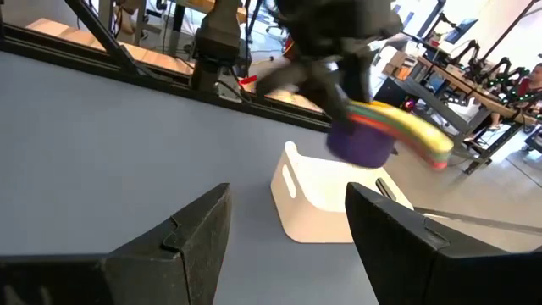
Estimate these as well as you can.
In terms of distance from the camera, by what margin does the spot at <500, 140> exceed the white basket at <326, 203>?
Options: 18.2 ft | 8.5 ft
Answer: 8.5 ft
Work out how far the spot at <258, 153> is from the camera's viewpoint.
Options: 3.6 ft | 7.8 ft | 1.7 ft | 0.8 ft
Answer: 1.7 ft
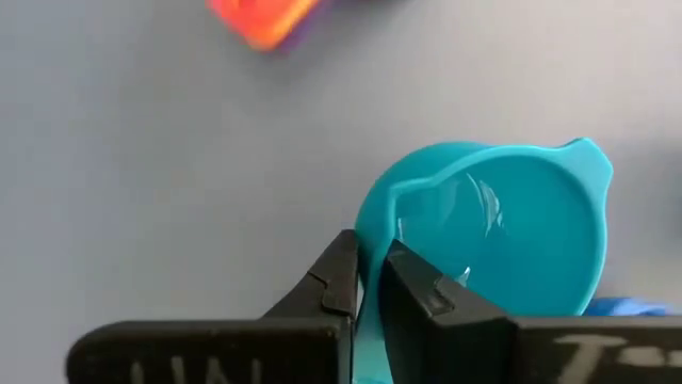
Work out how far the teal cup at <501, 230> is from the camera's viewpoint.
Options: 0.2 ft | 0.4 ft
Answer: 0.4 ft
